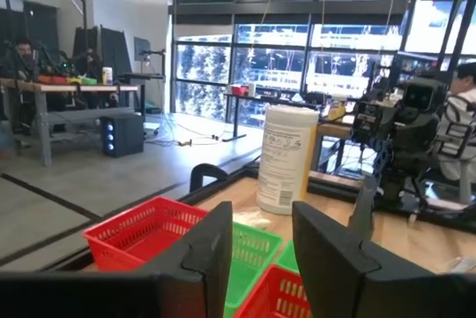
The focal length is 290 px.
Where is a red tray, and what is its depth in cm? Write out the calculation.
Location: (134, 235)
Endpoints: (93, 257), (196, 208)
Size in pixels = √((196 - 93)² + (257 - 208)²) = 114 px
True size ≈ 16.1 cm
Distance from the camera = focal length × true size / size in pixels = 290 × 16.1 / 114 = 41.0 cm
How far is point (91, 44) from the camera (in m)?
3.86
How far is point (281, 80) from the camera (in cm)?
472.6
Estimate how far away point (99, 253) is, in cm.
36.0
